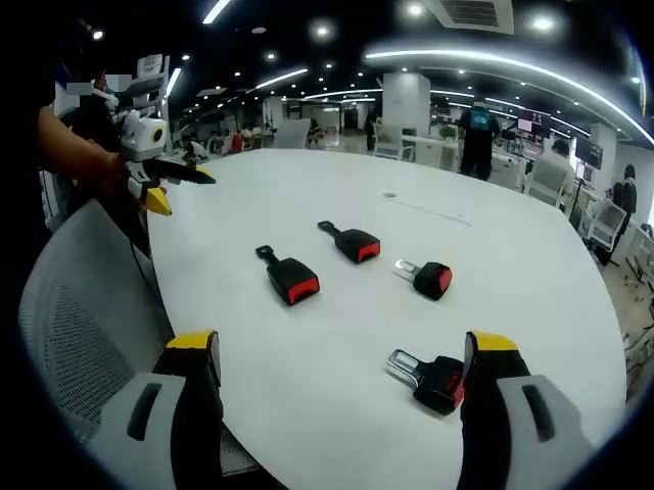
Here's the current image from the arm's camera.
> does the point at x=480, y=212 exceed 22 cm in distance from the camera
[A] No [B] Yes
B
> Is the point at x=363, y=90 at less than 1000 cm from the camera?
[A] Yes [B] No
A
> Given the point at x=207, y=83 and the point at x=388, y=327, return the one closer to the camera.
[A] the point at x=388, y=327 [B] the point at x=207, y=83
A
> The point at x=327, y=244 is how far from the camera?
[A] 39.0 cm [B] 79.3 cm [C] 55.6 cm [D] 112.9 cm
A
